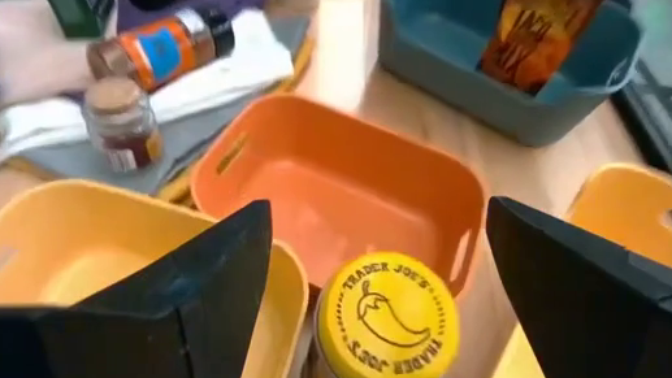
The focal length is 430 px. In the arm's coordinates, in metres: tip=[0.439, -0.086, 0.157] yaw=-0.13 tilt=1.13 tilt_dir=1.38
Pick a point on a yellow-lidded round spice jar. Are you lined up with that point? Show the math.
Yellow-lidded round spice jar: at (389, 315)
Spot straight below the gripper: (344, 309)
Offset right in the image ~ 0.016 m
Offset up in the image ~ -0.002 m
Image right, in the arm's axes = (cos(yaw), sin(yaw)) = (cos(-0.13), sin(-0.13)) = (0.992, -0.130)
Image up, in the arm's axes = (-sin(yaw), cos(yaw)) = (0.130, 0.992)
Move = offset right * image right + offset up * image up = 0.016 * (0.992, -0.130) + (-0.002) * (0.130, 0.992) = (0.016, -0.004) m
New position = tip + move = (0.439, -0.086) + (0.016, -0.004) = (0.455, -0.090) m
Length of the move = sqrt(0.016**2 + (-0.004)**2) = 0.016 m
Lined up (within 0.02 m)? 0.016 < 0.02, so yes
